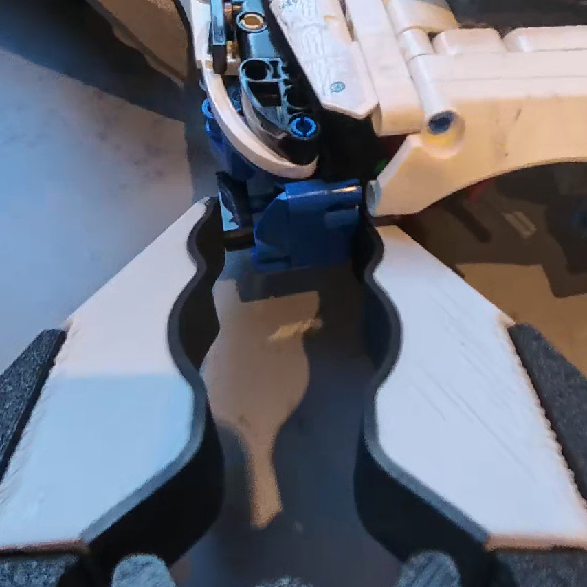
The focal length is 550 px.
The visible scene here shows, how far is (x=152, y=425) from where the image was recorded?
7.8cm

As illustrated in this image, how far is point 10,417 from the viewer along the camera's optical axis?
7.8cm

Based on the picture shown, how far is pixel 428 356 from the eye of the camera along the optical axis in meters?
0.090

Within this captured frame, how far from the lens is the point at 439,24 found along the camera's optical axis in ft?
0.380

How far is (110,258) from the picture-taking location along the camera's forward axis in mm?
167

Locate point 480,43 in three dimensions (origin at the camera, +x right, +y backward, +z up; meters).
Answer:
(0.039, -0.113, 0.052)

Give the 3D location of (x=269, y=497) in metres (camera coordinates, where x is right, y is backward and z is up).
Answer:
(-0.006, -0.141, -0.050)

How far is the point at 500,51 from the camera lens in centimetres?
11.2

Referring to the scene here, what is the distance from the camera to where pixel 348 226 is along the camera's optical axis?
5.08 inches

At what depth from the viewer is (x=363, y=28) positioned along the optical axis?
11.3 cm

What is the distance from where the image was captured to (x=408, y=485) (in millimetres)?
70
